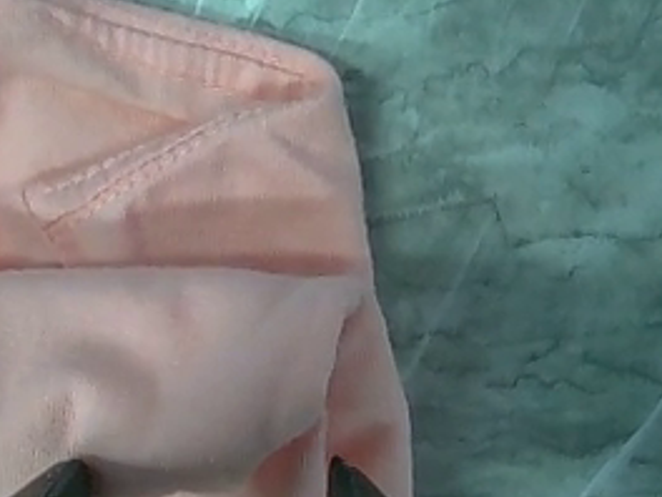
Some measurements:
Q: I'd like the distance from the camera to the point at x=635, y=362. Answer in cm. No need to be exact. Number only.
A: 17
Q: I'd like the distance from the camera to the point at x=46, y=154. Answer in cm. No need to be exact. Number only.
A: 18
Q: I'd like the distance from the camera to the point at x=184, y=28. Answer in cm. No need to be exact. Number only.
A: 17
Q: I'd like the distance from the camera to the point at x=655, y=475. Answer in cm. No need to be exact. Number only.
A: 18
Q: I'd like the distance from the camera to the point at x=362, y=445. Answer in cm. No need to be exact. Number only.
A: 16
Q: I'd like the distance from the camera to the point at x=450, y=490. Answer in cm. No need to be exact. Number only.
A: 19
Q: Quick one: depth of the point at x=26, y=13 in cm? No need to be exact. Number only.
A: 17
